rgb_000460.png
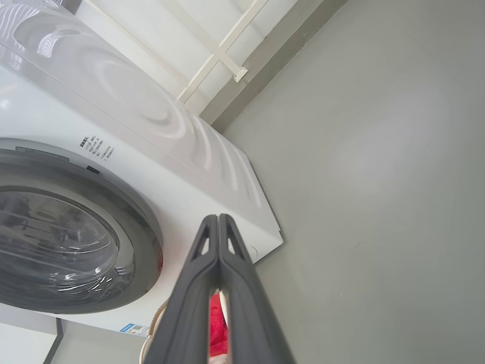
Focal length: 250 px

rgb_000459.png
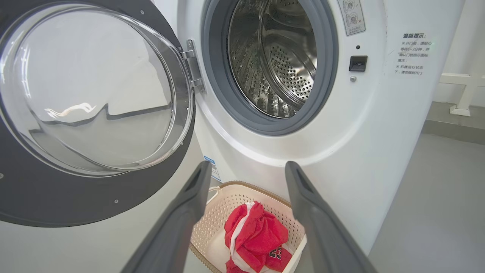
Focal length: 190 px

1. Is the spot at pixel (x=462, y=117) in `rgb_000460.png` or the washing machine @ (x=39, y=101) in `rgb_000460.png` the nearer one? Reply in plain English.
Looking at the spot at pixel (x=462, y=117) in `rgb_000460.png` and the washing machine @ (x=39, y=101) in `rgb_000460.png`, the camera sits closer to the washing machine @ (x=39, y=101) in `rgb_000460.png`.
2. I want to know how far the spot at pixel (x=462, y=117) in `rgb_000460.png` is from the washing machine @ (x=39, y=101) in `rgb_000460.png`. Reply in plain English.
The vector from the spot at pixel (x=462, y=117) in `rgb_000460.png` to the washing machine @ (x=39, y=101) in `rgb_000460.png` has a length of 73.8 cm.
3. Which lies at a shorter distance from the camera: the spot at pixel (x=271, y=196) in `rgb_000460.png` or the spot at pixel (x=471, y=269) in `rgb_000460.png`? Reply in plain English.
Weighing the spot at pixel (x=271, y=196) in `rgb_000460.png` against the spot at pixel (x=471, y=269) in `rgb_000460.png` for camera distance, the nearer is the spot at pixel (x=471, y=269) in `rgb_000460.png`.
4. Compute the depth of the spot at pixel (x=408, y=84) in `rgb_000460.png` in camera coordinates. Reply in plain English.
Measured from the camera, the spot at pixel (x=408, y=84) in `rgb_000460.png` is 66.0 cm away.
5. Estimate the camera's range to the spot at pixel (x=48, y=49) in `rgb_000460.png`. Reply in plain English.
The distance from the camera to the spot at pixel (x=48, y=49) in `rgb_000460.png` comes out to 39.1 cm.
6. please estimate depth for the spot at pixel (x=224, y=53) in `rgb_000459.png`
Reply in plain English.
The z-distance from the camera to the spot at pixel (x=224, y=53) in `rgb_000459.png` is 50.9 cm.
